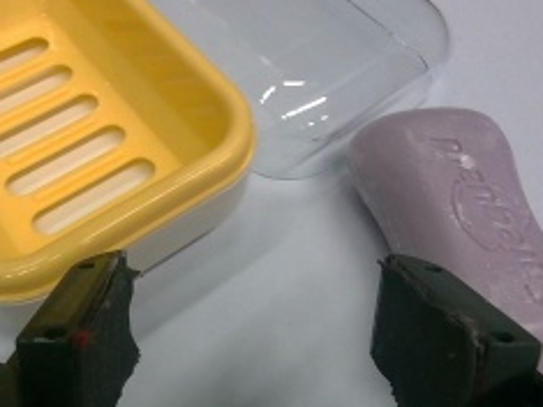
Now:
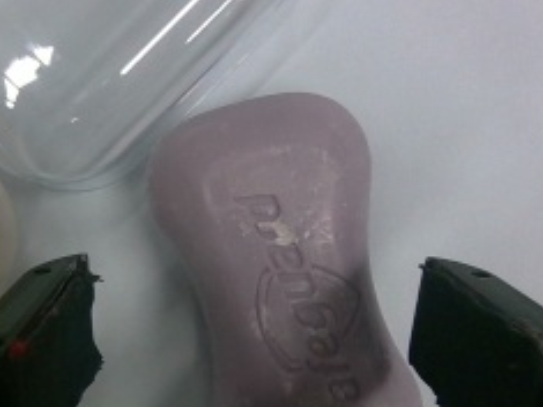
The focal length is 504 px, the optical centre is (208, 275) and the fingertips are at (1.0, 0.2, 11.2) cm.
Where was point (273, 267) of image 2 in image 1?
[462, 180]
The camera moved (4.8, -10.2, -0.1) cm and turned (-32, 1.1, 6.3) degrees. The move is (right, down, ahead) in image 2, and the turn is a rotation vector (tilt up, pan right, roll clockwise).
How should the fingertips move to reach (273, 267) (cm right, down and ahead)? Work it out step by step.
In image 1: (462, 180)
Lens distortion: small
With the camera's turn undone = (462, 180) rotated by (32, -1.1, -6.3) degrees = (503, -229)
Shift in y = -229 − 267 = -496 px
Pixels from centre = -229 − 275 = -504 px
Depth = (focal length × move down − pixels from centre × move ahead) ÷ shift = (504 × (-10.2) − (-504) × (-0.1)) ÷ (-496) = (-5140.8 − 50.4) ÷ (-496) = -5191.2 ÷ (-496) = 10.5 cm
Right of the camera = (x − centre x) × depth ÷ focal length = (273 − 208) × 10.5 ÷ 504 = 1.4 cm
Down from the camera = (y − centre y) × depth ÷ focal length = (267 − 275) × 10.5 ÷ 504 = -0.2 cm
Offset = (right, down, depth) − fingertips = (1.4, -0.2, 10.5) − (1.0, 0.2, 11.2) = (0.4, -0.4, -0.7) cm
Between the fingers? yes
